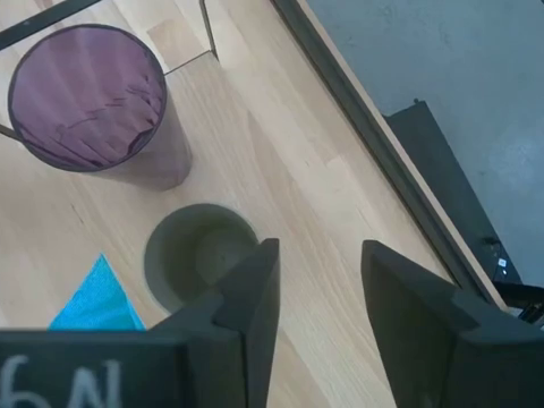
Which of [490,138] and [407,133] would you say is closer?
[407,133]

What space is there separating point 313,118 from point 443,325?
1.252ft

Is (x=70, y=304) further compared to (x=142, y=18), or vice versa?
(x=142, y=18)

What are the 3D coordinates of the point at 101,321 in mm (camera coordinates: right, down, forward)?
(-167, 115, 365)

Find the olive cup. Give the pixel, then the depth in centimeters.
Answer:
(197, 255), 35.6 centimeters

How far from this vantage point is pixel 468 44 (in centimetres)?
133.6

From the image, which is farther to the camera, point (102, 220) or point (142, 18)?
point (142, 18)

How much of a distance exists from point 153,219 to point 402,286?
31.9 cm

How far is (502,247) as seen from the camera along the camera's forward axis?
73.5cm

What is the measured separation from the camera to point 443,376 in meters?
0.062

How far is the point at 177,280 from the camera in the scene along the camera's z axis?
0.290 m

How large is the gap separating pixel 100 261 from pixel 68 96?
0.651 ft

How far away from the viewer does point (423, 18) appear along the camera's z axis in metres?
1.345

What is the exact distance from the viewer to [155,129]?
0.211 metres

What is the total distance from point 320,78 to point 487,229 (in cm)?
54.8

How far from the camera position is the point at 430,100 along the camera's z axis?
4.256ft

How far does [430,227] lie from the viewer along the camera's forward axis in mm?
396

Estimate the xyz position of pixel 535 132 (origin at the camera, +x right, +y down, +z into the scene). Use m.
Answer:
(0.942, -0.257, 1.291)
